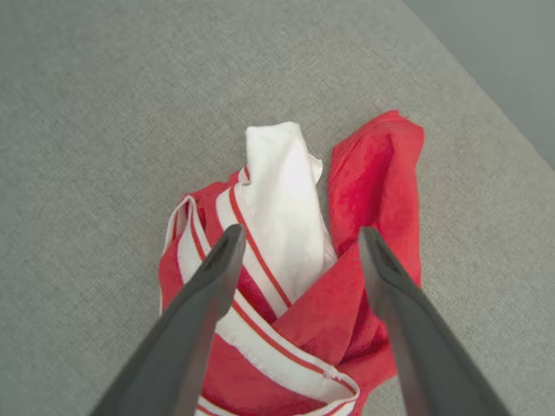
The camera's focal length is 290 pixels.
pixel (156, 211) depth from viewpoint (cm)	19.5
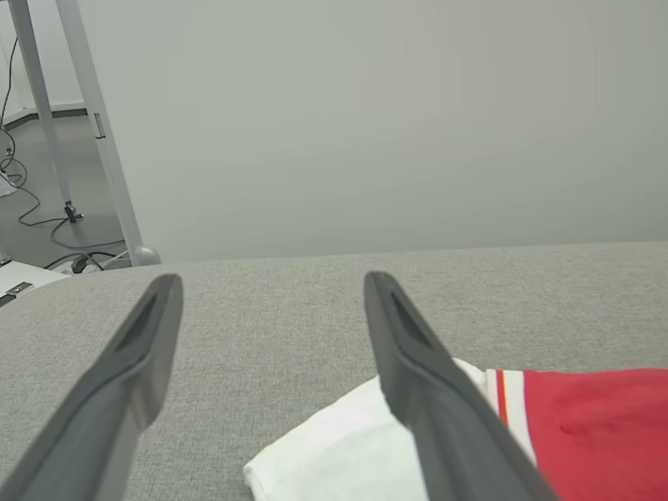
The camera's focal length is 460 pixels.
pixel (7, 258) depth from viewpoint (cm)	107.3
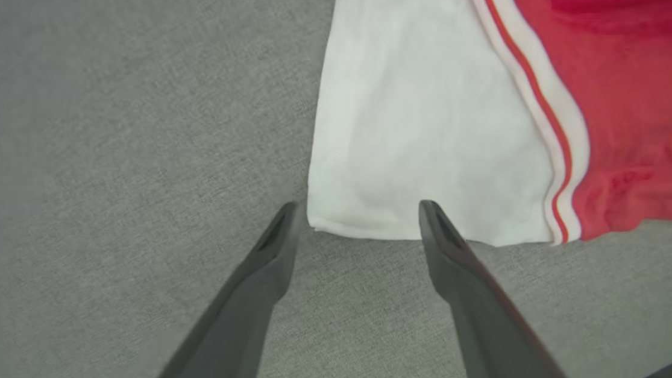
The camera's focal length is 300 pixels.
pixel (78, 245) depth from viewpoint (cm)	16.0
